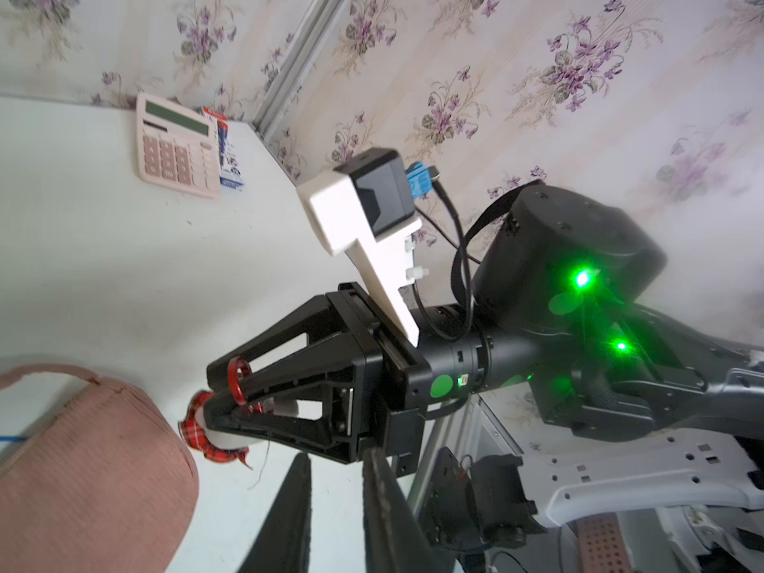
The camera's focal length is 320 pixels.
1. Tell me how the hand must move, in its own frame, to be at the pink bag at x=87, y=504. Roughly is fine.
18 centimeters to the left, 15 centimeters down and 8 centimeters forward
